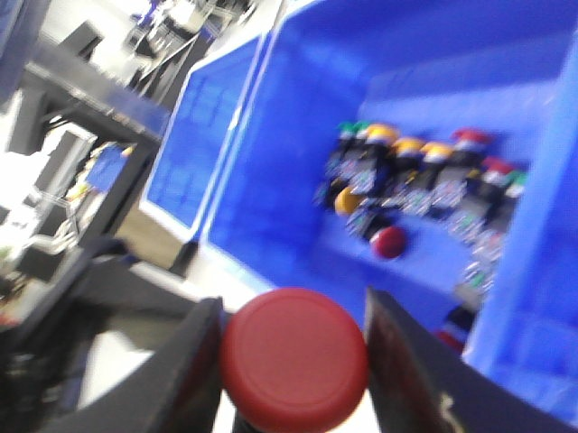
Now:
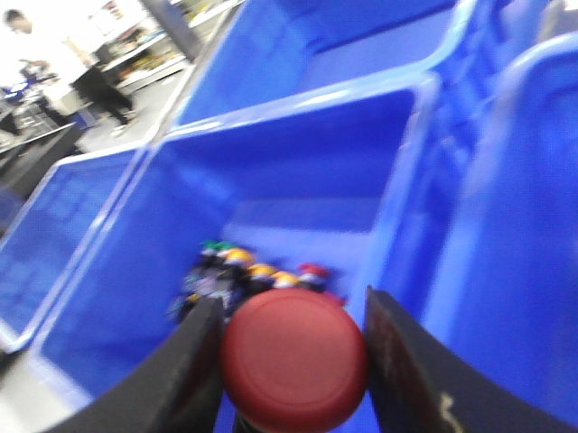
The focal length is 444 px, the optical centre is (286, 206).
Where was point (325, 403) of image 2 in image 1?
moved
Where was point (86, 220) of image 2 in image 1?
[225, 121]
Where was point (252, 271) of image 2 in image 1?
[396, 147]
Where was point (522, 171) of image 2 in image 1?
out of view
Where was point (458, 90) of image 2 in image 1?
out of view
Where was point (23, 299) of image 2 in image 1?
[187, 199]
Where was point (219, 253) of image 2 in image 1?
[357, 135]
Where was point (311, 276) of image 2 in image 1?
[468, 143]
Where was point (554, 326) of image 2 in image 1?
out of view
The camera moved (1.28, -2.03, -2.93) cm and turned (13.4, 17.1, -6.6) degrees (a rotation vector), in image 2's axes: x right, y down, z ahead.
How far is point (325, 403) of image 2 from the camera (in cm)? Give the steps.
In image 1: it moved, so can't triangulate
Estimated depth: about 10.0 cm
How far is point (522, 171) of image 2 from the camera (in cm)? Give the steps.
In image 1: out of view, so can't triangulate
Estimated depth: about 28.2 cm
